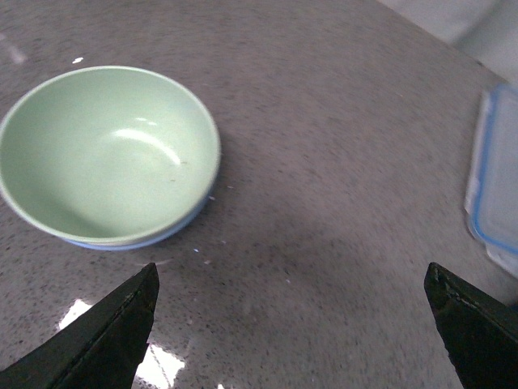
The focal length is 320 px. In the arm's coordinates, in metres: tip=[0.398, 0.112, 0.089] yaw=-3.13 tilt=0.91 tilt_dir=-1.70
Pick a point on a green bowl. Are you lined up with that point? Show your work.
Green bowl: pixel (106, 154)
Going straight down, the gripper lands at: (229, 302)
Offset right in the image ≈ -0.109 m
Offset up in the image ≈ 0.112 m
Image right, in the arm's axes = (cos(yaw), sin(yaw)) = (cos(-3.13), sin(-3.13)) = (-1.000, -0.012)
Image up, in the arm's axes = (-sin(yaw), cos(yaw)) = (0.012, -1.000)
Move = offset right × image right + offset up × image up = -0.109 × (-1.000, -0.012) + 0.112 × (0.012, -1.000) = (0.110, -0.111) m
New position = tip + move = (0.398, 0.112) + (0.110, -0.111) = (0.508, 0.001) m
Length of the move = √(0.110² + (-0.111)²) = 0.156 m
Lined up (within 0.02 m)? 0.156 ≥ 0.02, so no
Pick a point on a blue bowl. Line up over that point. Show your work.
Blue bowl: pixel (158, 237)
Going straight down, the gripper lands at: (229, 302)
Offset right in the image ≈ -0.054 m
Offset up in the image ≈ 0.036 m
Image right, in the arm's axes = (cos(yaw), sin(yaw)) = (cos(-3.13), sin(-3.13)) = (-1.000, -0.012)
Image up, in the arm's axes = (-sin(yaw), cos(yaw)) = (0.012, -1.000)
Move = offset right × image right + offset up × image up = -0.054 × (-1.000, -0.012) + 0.036 × (0.012, -1.000) = (0.054, -0.035) m
New position = tip + move = (0.398, 0.112) + (0.054, -0.035) = (0.452, 0.077) m
Length of the move = √(0.054² + (-0.035)²) = 0.064 m
Already lined up (within 0.02 m)? 0.064 ≥ 0.02, so no
